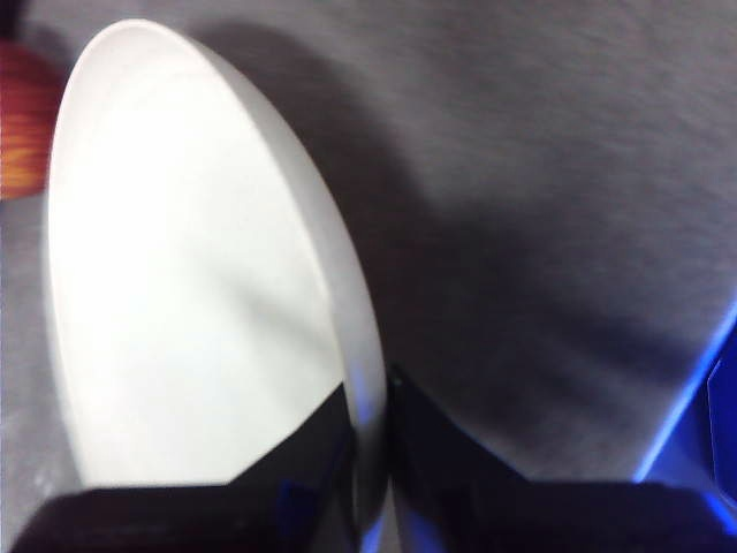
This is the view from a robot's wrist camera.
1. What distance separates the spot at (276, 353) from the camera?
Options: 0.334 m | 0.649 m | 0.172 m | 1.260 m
0.172 m
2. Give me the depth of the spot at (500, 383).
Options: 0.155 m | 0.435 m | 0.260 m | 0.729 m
0.155 m
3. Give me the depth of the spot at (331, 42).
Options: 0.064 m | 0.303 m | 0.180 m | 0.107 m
0.180 m
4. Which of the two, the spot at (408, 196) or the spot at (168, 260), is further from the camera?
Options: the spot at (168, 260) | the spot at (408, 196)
the spot at (168, 260)
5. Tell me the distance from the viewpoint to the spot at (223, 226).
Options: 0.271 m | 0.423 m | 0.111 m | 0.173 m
0.173 m
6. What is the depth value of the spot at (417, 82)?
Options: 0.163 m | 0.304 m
0.163 m
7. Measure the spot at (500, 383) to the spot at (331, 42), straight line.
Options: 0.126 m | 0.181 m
0.126 m
